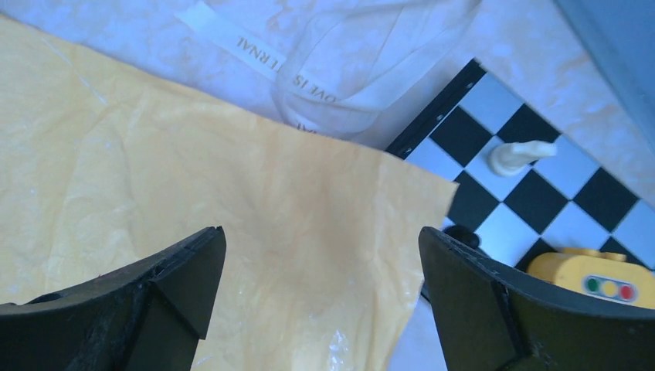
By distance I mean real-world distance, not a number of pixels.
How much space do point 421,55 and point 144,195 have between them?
0.272 metres

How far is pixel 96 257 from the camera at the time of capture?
10.85 inches

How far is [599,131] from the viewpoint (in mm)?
288

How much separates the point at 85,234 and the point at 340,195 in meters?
0.219

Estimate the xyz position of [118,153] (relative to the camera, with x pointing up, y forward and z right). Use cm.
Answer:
(3.0, 29.0, -18.3)

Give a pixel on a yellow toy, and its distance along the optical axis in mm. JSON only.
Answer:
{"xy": [599, 279], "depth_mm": 200}

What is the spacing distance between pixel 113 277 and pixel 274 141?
0.211 metres

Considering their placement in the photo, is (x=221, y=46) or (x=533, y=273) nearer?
(x=533, y=273)

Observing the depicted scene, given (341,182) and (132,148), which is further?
(132,148)

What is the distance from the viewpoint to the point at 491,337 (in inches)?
3.32

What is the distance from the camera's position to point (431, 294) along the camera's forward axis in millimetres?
133

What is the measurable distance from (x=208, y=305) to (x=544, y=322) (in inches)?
4.39

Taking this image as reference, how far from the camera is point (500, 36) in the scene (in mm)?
301

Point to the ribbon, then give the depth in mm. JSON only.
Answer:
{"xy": [363, 86], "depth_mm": 295}

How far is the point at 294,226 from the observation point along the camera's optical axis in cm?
25.7

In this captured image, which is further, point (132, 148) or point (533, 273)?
point (132, 148)

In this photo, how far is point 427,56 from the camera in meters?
0.298

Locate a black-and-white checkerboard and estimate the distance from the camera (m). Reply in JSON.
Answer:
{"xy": [541, 178], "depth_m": 0.242}

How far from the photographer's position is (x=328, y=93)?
29.5 cm

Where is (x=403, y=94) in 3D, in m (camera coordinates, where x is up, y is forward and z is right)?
(0.082, 0.294, 0.067)
